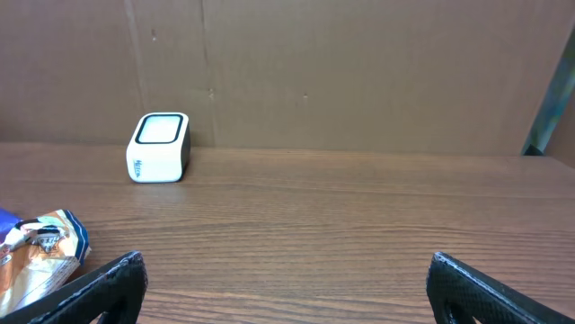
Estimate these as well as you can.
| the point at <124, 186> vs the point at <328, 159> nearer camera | point at <124, 186> |
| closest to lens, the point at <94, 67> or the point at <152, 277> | point at <152, 277> |
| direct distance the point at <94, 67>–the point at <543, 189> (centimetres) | 87 |
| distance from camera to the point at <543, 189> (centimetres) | 50 |
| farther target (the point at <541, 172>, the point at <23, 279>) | point at <541, 172> |
